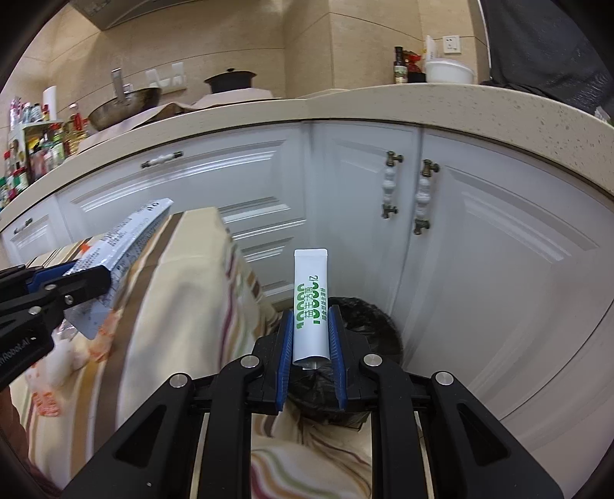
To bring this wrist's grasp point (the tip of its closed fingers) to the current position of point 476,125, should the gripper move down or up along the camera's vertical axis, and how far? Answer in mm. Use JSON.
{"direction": "up", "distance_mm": 182}

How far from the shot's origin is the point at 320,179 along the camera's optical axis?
662 mm

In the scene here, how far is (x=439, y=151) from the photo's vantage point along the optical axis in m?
0.273

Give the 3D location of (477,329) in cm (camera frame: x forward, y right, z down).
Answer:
(27.7, 25.2, 10.9)

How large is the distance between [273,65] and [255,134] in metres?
0.712

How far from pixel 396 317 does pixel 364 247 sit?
17.8cm

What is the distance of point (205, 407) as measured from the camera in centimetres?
6.2

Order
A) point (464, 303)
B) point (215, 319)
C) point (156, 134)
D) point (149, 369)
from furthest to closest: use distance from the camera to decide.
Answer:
1. point (156, 134)
2. point (464, 303)
3. point (215, 319)
4. point (149, 369)

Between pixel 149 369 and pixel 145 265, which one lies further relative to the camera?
pixel 145 265

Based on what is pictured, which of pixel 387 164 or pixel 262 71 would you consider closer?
pixel 387 164

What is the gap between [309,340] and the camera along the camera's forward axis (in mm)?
109

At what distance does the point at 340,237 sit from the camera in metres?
0.645

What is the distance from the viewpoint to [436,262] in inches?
13.43

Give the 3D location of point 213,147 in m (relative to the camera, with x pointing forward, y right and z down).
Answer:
(0.528, -0.252, -0.285)

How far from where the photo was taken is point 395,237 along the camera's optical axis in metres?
0.422

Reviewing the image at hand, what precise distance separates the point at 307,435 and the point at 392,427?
67.5 cm

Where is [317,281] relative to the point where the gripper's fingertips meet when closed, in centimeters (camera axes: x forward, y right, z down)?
(0.9, 0.3, -2.2)

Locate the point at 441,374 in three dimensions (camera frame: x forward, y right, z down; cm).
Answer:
(6.6, 4.6, 4.1)

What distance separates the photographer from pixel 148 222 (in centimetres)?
14.5

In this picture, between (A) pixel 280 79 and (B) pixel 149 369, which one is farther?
(A) pixel 280 79

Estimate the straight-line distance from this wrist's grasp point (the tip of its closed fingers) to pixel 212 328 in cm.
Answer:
13.8

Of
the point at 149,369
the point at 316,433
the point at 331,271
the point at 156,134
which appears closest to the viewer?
the point at 149,369

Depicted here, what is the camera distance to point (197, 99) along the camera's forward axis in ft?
2.714

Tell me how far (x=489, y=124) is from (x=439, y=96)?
7.8 centimetres

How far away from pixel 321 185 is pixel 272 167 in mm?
153

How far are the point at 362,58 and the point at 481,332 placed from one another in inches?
33.96

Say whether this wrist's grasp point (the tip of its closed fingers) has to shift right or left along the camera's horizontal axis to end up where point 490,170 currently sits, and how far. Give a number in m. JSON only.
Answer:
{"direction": "right", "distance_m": 0.215}
